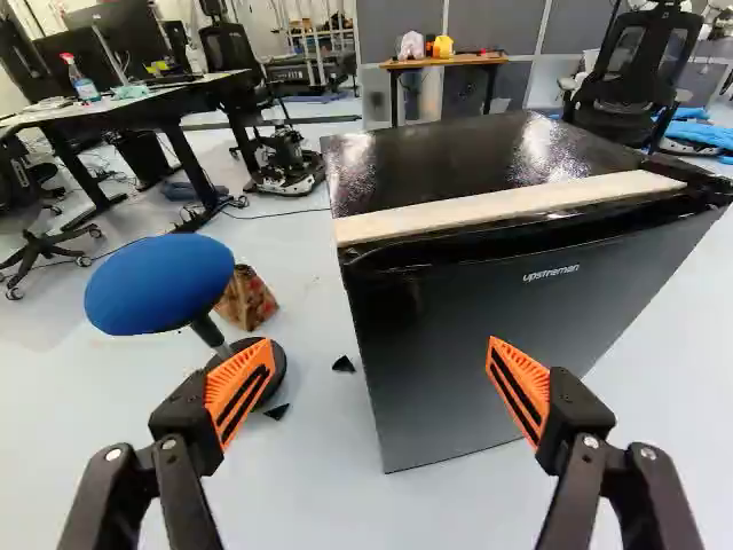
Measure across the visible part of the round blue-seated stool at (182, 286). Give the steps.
Actual span ≈ 22.9 cm
Opposite edges: (167, 330), (200, 235)
Apparent span = √((200 - 167)² + (330 - 235)²) = 101 px
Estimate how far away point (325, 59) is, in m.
4.400
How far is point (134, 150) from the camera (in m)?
2.462
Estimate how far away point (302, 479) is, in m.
0.790
